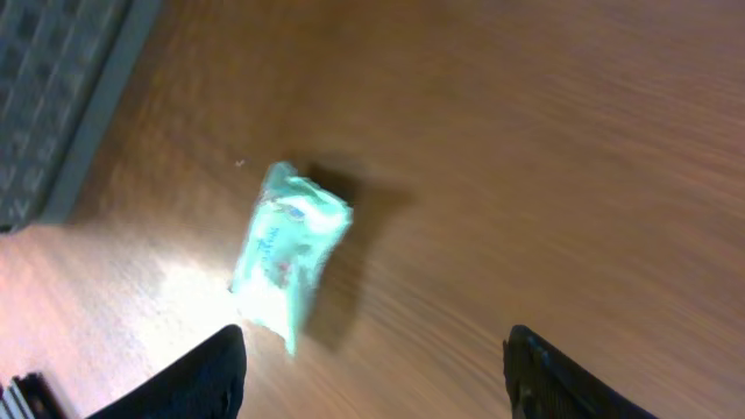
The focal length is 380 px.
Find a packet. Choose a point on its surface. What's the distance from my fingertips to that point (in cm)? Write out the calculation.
Where the fingertips would meet: pixel (368, 346), depth ~ 9.5 cm
Packet: pixel (300, 220), depth ~ 26.2 cm
Ahead = object depth - fingertip depth = 26.2 - 9.5 = 16.7 cm
Right of the fingertips ~ -4.7 cm
Down from the fingertips ~ -2.6 cm
Straight-line distance = sqrt(ahead**2 + right**2 + down**2) = sqrt(16.7**2 + (-4.7)**2 + (-2.6)**2) = 17.5 cm
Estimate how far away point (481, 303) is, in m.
0.24
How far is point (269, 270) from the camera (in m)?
0.26
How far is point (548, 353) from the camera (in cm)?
7.6
